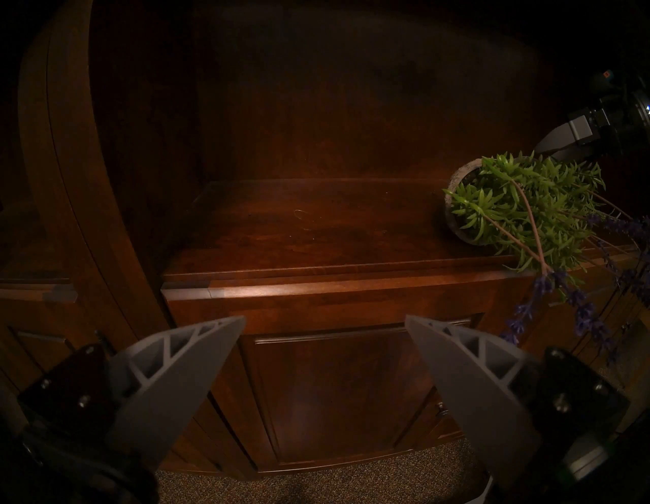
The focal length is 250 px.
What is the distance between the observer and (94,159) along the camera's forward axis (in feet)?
0.45

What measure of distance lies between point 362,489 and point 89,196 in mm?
906

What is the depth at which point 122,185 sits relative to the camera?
0.17 m

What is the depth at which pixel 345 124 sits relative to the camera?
16.70 inches

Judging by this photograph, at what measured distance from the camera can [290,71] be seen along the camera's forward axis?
0.36 m

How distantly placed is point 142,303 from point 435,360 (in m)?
0.24

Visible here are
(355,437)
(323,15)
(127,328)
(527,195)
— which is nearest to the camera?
(527,195)

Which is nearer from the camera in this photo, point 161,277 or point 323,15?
point 161,277

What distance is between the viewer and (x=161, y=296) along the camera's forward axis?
21.5cm

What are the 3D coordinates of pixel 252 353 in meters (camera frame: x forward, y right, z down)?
(0.266, -0.079, 0.112)

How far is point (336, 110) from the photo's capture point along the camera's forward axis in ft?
1.34

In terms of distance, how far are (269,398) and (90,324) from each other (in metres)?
0.24

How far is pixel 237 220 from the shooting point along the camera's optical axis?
0.31 metres

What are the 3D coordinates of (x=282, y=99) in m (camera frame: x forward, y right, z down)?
(0.388, -0.069, -0.255)

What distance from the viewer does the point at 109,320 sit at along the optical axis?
208mm

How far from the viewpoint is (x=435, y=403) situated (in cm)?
41.9

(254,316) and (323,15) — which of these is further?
(323,15)

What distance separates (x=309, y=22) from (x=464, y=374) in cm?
47.4

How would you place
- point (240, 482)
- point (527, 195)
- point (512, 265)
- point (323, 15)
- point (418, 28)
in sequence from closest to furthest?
point (527, 195) → point (512, 265) → point (323, 15) → point (418, 28) → point (240, 482)

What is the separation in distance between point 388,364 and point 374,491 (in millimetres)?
619

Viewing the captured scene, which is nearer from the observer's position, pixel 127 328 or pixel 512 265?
pixel 127 328

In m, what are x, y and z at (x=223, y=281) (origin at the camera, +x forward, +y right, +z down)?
(0.223, -0.093, 0.026)

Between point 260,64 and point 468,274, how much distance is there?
0.42 metres
